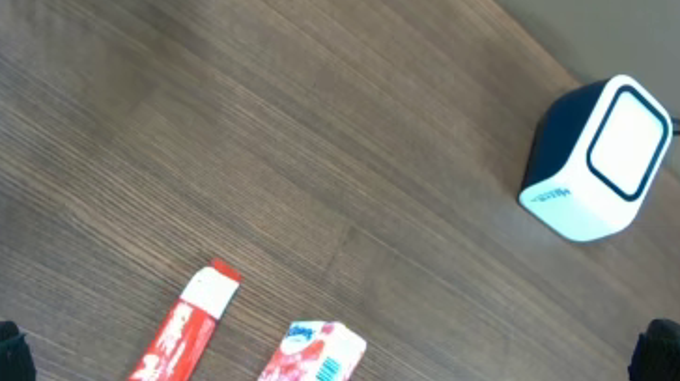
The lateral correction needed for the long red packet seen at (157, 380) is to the left.
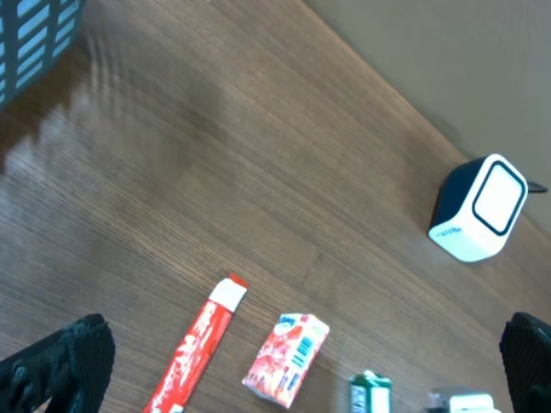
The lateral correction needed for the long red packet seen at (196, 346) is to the left.
